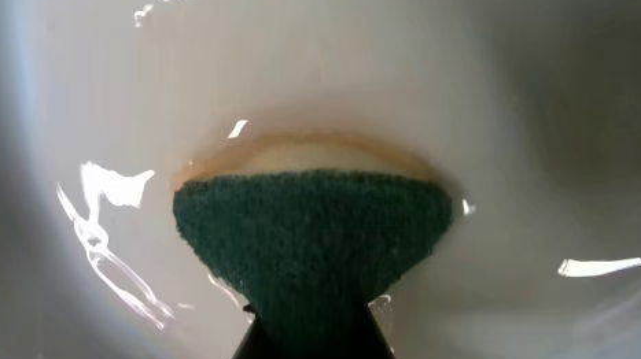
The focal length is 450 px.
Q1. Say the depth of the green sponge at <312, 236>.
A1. About 2.8 in

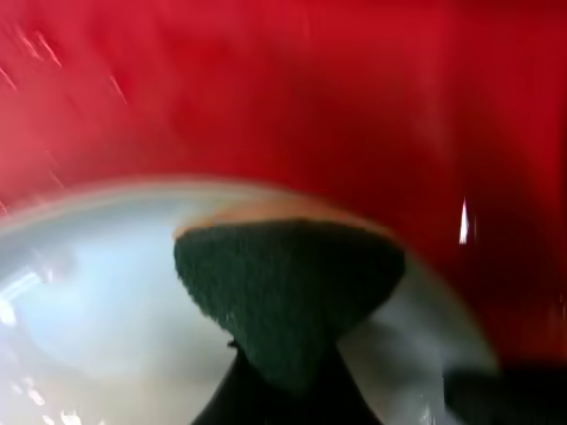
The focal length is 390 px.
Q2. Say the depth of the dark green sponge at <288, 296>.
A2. About 2.9 in

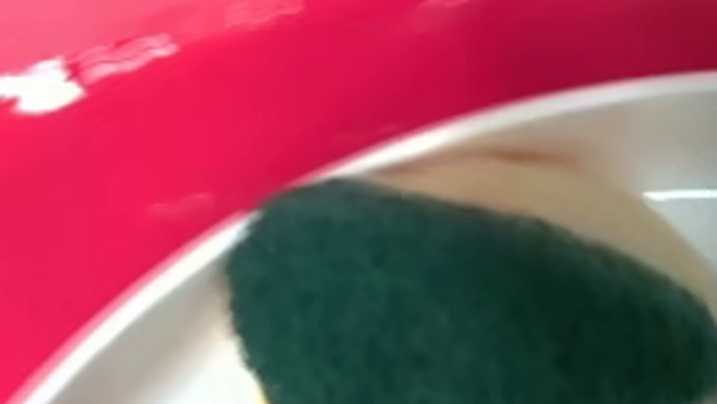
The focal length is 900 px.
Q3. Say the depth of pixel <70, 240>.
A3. About 3.8 in

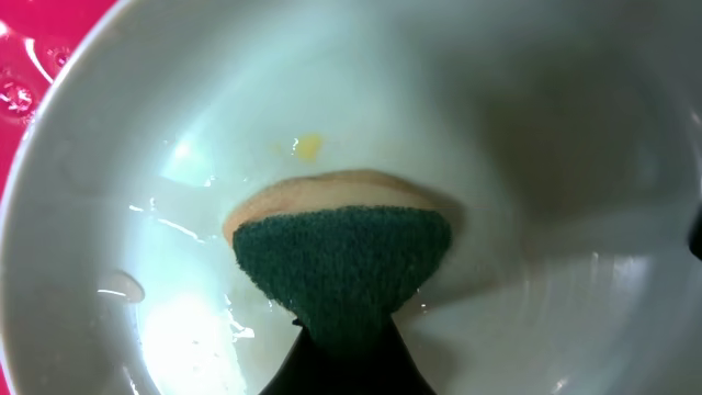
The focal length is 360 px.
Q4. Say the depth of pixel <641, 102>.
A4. About 3.3 in

